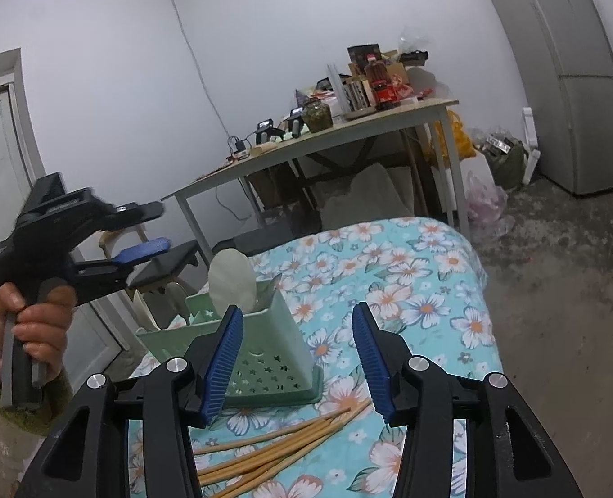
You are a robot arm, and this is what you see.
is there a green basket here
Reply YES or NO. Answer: YES
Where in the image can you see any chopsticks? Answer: x=274, y=448
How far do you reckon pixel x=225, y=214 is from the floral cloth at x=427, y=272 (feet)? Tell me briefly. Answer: Close to 7 ft.
